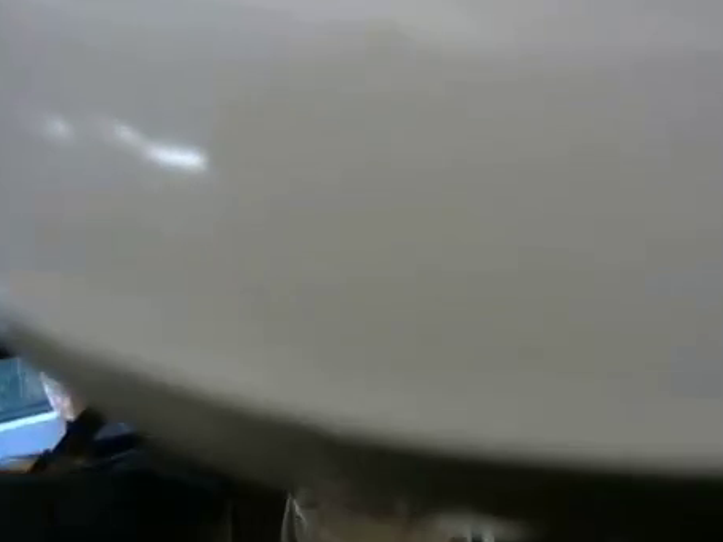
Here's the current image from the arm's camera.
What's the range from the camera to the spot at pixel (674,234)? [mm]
55 mm.
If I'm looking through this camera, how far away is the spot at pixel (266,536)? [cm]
7.2 cm.
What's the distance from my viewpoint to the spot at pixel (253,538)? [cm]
6.6 cm.
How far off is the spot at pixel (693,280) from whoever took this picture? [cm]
5.4 cm.
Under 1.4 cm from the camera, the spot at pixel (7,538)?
No.
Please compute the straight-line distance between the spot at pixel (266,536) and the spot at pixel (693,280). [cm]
6.3 cm.
